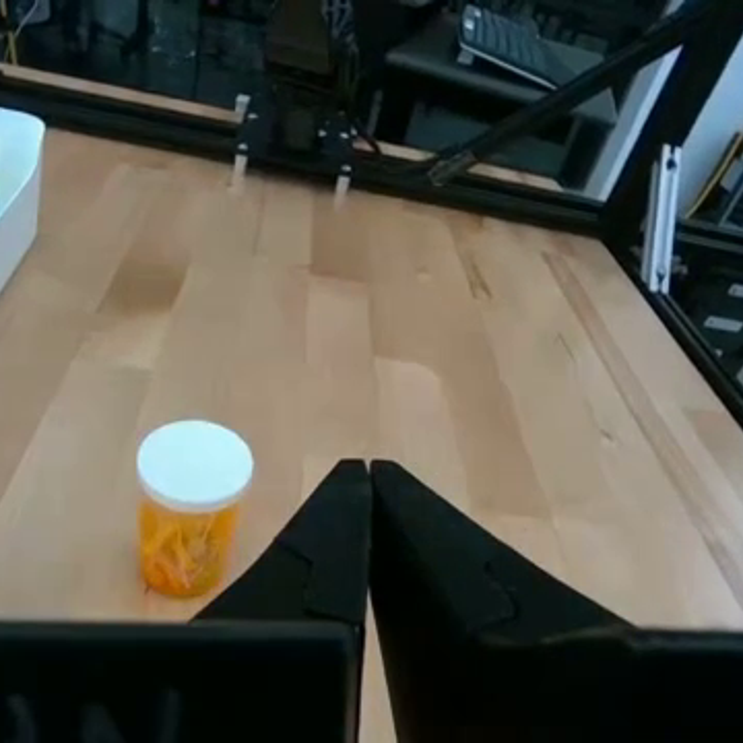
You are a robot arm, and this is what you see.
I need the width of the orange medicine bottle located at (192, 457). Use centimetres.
3.7
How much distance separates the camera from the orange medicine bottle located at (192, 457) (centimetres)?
26.3
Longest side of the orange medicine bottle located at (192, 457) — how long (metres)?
0.074
